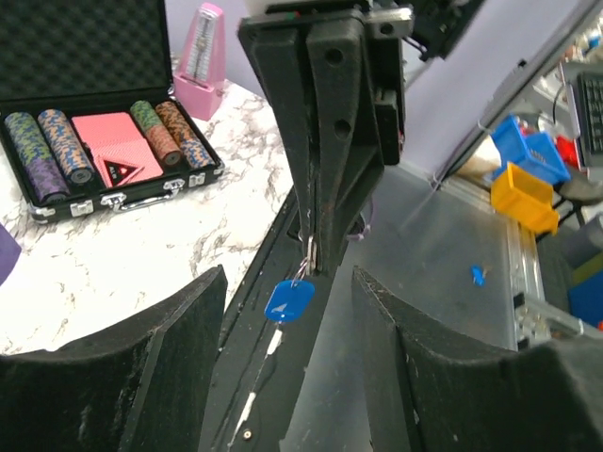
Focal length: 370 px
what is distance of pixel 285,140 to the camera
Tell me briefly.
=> In camera coordinates, pixel 285,140 has a depth of 18.9 centimetres.
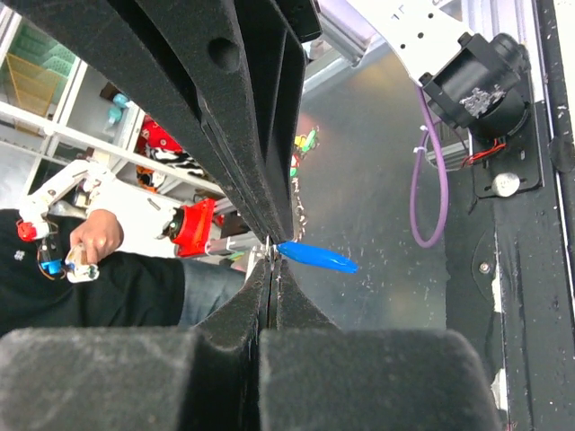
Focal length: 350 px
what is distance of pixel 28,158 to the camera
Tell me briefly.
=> In camera coordinates, pixel 28,158 has a depth of 201.7 centimetres.
